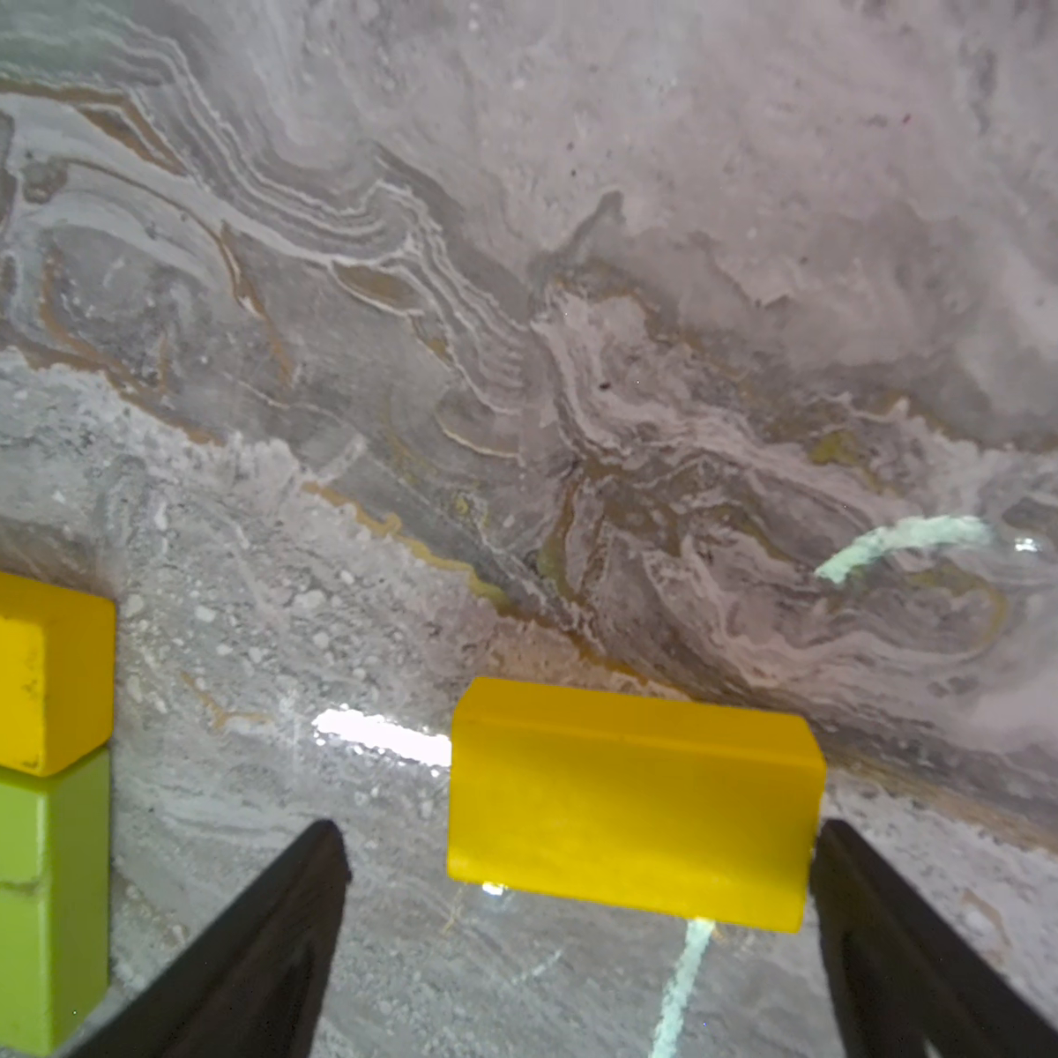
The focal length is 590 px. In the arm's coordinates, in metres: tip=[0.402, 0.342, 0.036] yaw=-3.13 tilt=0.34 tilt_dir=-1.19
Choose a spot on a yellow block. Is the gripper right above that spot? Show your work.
Yellow block: at (620, 799)
Where the gripper would land: (577, 842)
Error right in the image ≈ 0.007 m
Error up in the image ≈ 0.008 m
Image right, in the arm's axes = (cos(yaw), sin(yaw)) = (cos(-3.13), sin(-3.13)) = (-1.000, -0.012)
Image up, in the arm's axes = (-sin(yaw), cos(yaw)) = (0.012, -1.000)
Move = error right × image right + error up × image up = 0.007 × (-1.000, -0.012) + 0.008 × (0.012, -1.000) = (-0.007, -0.008) m
Goal = tip + move = (0.402, 0.342) + (-0.007, -0.008) = (0.395, 0.334) m
Length of the move = √((-0.007)² + (-0.008)²) = 0.011 m
Lined up (within 0.02 m)? 0.011 < 0.02, so yes
